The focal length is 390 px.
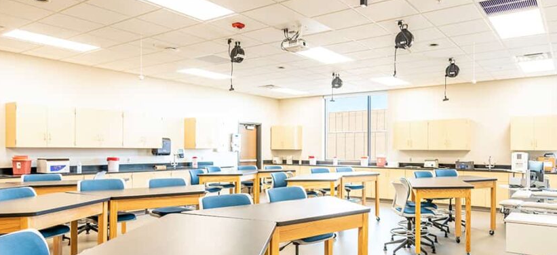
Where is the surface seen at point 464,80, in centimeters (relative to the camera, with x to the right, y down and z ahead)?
(418, -105, 848)

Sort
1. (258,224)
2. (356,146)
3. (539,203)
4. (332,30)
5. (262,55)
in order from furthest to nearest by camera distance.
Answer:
(356,146) > (262,55) > (332,30) > (539,203) > (258,224)

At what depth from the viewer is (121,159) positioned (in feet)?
27.2

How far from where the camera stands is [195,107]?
976cm

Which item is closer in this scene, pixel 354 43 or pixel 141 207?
pixel 141 207

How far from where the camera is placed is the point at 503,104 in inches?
329

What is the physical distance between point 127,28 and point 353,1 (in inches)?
122

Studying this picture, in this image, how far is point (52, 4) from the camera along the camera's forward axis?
4662 millimetres

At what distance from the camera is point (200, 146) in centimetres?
929

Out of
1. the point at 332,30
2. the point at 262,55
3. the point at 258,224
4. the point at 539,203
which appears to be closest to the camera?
the point at 258,224

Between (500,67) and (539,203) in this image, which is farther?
(500,67)

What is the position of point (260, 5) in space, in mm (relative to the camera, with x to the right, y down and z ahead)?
(-193, -1358, 4504)

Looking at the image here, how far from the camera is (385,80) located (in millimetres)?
8825

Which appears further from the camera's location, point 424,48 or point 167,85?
point 167,85

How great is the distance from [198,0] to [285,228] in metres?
2.99

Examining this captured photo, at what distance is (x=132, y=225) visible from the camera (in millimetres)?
6645

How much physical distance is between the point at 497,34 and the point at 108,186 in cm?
545

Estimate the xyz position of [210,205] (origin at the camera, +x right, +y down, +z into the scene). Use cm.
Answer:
(-57, 67, 331)

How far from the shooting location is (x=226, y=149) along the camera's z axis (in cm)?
1030

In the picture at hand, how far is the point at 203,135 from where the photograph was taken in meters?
9.32

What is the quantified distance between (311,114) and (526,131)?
5716mm

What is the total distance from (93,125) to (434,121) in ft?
24.0

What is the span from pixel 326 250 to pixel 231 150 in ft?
23.9
